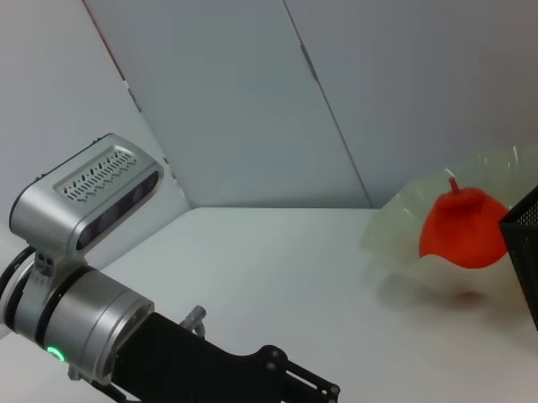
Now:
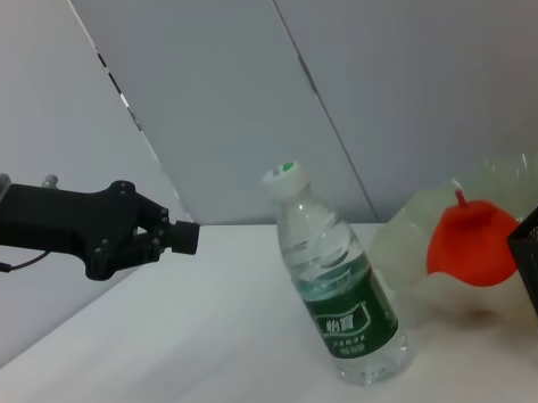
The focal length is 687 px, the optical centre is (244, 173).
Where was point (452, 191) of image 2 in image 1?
[445, 179]
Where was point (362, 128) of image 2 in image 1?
[359, 116]
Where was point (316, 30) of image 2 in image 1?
[319, 19]
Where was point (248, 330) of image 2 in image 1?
[244, 308]
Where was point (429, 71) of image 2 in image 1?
[427, 63]
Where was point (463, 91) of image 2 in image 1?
[459, 84]
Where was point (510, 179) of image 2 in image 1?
[500, 169]
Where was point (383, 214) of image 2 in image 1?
[377, 200]
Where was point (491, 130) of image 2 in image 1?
[485, 122]
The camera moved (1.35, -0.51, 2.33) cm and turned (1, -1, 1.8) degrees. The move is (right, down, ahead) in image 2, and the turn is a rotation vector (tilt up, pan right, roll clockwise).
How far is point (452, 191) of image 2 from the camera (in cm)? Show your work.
In image 1: (445, 179)
Lens distortion: small
With the camera's turn undone = (445, 179) rotated by (-1, 1, -1.8) degrees = (458, 185)
Disparity in x = 458 - 452 = 6 px, too small to triangulate
Depth by eye ≈ 66.3 cm
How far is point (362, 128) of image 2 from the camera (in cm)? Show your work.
In image 1: (359, 116)
Lens distortion: small
With the camera's turn undone = (359, 116) rotated by (-1, 1, -1.8) degrees = (370, 124)
Disparity in x = 370 - 362 = 8 px, too small to triangulate
Depth by eye ≈ 77.5 cm
